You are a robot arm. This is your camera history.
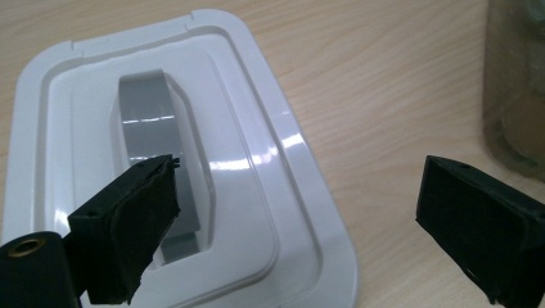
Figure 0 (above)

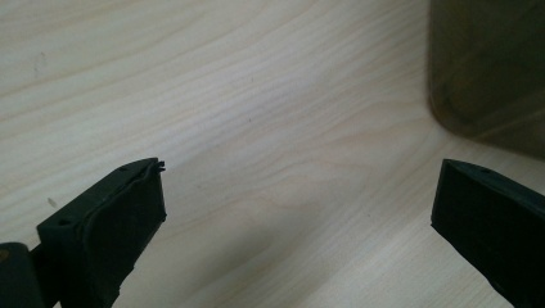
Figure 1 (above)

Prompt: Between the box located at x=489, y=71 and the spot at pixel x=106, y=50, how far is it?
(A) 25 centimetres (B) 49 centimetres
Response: (A) 25 centimetres

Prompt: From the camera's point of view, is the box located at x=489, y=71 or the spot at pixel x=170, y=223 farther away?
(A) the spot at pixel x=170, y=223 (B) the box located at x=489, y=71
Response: (B) the box located at x=489, y=71

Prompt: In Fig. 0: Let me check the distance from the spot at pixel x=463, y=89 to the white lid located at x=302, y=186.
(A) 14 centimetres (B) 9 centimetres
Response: (A) 14 centimetres

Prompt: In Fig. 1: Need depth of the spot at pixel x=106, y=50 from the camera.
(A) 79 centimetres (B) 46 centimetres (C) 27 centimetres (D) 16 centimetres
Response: (D) 16 centimetres

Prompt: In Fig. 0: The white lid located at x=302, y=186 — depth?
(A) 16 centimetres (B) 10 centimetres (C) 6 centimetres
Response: (A) 16 centimetres

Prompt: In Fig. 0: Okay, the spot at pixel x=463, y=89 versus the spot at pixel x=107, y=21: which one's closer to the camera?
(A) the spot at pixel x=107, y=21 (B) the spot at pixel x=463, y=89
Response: (B) the spot at pixel x=463, y=89

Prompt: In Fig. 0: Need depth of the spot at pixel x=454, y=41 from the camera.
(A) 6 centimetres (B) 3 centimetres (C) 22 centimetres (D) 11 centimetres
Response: (C) 22 centimetres

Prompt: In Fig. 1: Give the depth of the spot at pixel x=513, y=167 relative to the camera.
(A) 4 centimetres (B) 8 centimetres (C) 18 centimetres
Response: (C) 18 centimetres

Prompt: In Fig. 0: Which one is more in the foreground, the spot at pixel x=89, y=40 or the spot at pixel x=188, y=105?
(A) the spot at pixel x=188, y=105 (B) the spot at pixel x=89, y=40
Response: (A) the spot at pixel x=188, y=105

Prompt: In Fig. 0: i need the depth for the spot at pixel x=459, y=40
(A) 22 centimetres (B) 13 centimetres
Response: (A) 22 centimetres

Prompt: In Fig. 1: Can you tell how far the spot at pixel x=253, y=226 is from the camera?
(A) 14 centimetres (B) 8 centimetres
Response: (A) 14 centimetres

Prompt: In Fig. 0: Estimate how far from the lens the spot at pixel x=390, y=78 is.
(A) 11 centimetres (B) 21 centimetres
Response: (B) 21 centimetres

